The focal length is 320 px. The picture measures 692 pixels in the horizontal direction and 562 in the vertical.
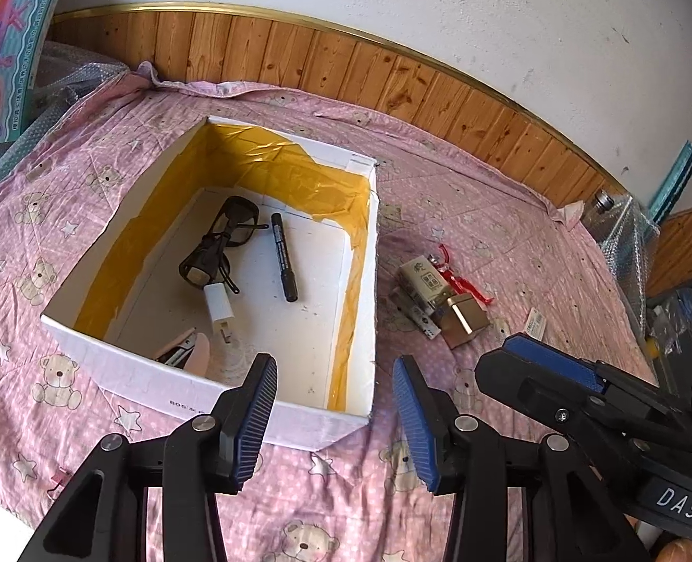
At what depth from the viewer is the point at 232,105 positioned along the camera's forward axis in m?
0.579

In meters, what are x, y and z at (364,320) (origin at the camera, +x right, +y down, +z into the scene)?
(0.014, 0.029, 0.237)

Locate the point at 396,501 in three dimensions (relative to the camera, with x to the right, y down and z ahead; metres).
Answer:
(0.050, 0.208, 0.248)

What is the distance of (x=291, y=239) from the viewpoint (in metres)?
0.414

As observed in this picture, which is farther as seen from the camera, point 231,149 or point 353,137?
point 353,137

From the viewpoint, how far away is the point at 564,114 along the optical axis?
2.002 feet

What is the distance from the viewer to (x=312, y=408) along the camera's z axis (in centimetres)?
16.8

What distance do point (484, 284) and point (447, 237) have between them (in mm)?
105

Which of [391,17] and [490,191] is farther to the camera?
[490,191]

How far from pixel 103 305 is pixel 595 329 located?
834 mm

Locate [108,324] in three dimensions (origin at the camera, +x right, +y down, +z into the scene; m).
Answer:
(-0.220, 0.041, 0.235)

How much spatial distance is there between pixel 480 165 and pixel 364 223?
0.573 m

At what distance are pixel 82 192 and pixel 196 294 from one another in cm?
26.3

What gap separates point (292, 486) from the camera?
232 mm

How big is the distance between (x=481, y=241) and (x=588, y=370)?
469 millimetres

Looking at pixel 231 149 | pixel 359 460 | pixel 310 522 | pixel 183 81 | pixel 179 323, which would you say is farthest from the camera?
pixel 183 81

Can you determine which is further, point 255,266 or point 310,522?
point 255,266

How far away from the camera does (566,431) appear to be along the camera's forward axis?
81 mm

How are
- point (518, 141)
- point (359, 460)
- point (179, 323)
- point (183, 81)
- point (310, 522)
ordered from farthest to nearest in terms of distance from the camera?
point (518, 141)
point (183, 81)
point (179, 323)
point (359, 460)
point (310, 522)

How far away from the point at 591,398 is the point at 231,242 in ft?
1.235

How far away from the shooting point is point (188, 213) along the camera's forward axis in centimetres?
37.1

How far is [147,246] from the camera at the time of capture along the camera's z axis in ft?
0.952

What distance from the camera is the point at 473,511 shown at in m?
0.050
